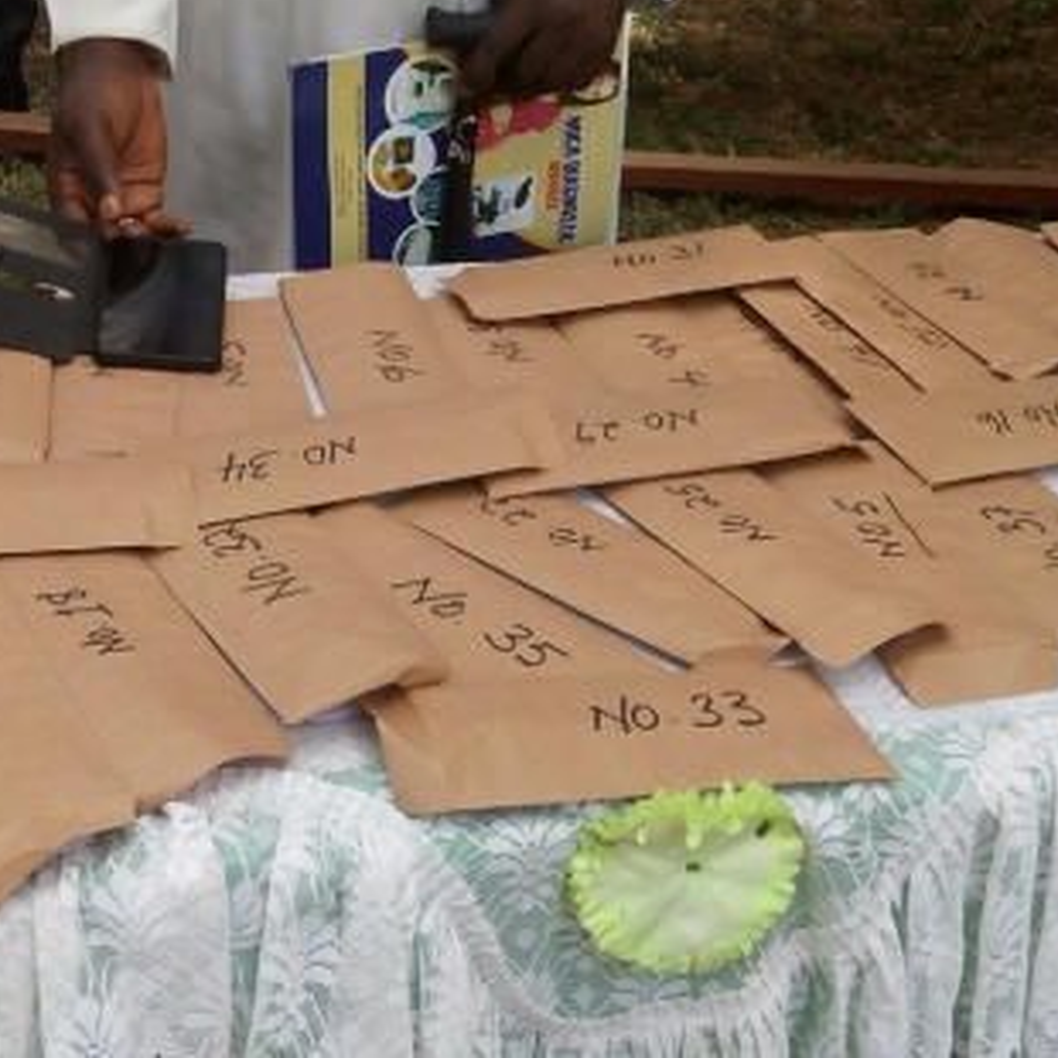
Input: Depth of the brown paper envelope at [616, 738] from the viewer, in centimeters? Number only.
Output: 126
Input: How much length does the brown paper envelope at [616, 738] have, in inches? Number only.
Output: 8
